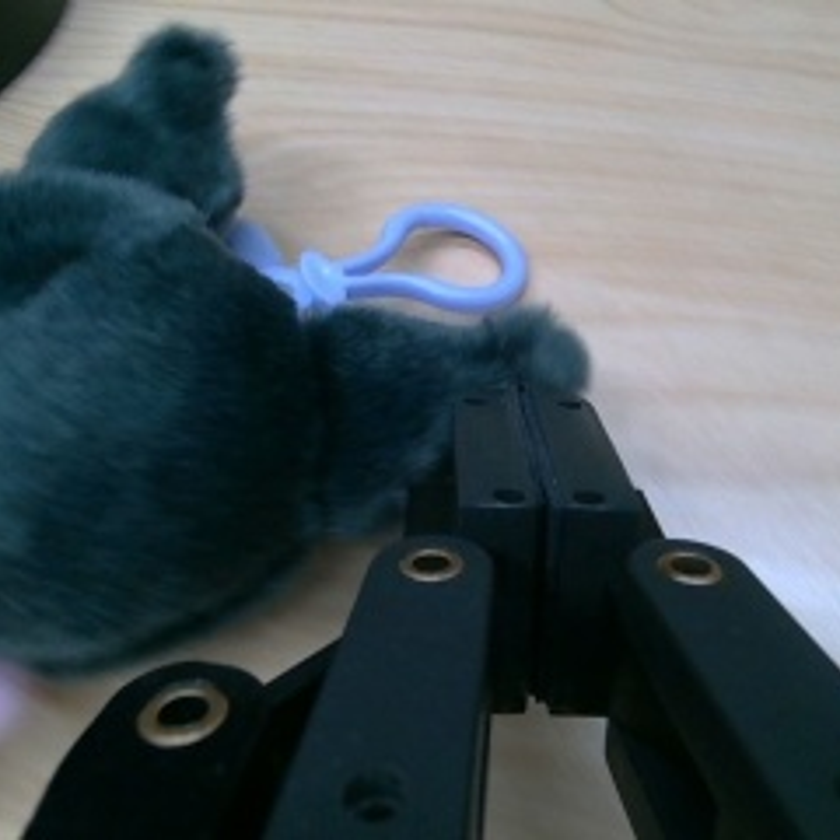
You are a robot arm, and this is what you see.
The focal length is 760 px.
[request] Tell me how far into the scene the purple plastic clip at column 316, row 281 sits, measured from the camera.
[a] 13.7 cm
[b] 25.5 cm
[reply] a
